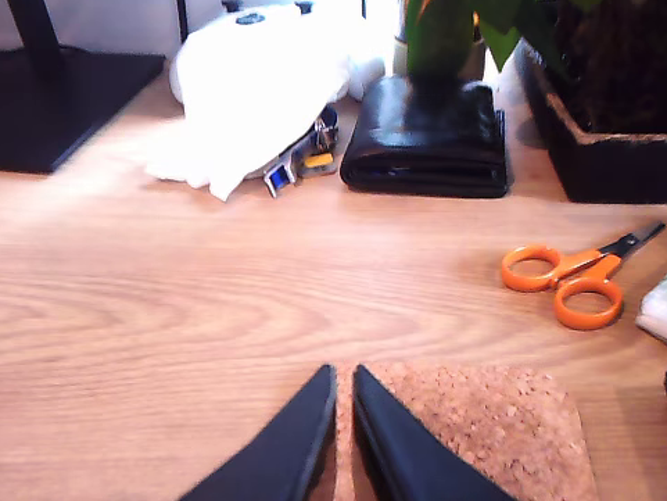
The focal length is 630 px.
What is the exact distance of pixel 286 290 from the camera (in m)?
0.29

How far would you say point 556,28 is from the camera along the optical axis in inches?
14.88

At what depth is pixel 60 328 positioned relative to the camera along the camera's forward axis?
0.28m

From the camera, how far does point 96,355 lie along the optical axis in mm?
270

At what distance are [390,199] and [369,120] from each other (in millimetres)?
55

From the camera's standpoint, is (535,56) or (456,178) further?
(535,56)

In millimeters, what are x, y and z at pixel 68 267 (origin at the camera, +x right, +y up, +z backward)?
(-134, -8, -320)

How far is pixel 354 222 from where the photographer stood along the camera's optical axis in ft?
1.10

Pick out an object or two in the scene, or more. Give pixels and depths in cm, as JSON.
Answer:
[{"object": "cork coaster", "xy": [504, 436], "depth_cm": 22.0}, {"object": "potted plant", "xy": [603, 39], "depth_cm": 35.6}]

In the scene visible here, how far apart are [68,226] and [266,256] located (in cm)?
11.8

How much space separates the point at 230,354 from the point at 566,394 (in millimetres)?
133

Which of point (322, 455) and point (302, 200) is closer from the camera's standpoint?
point (322, 455)

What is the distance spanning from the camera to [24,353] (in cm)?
27.4

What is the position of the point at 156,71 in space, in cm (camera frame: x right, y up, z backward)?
(-14.3, 14.5, -50.9)

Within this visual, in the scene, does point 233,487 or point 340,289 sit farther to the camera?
point 340,289

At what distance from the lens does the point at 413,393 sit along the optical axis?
236mm

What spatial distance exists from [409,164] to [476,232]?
56mm

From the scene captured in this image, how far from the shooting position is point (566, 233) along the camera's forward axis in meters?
0.32
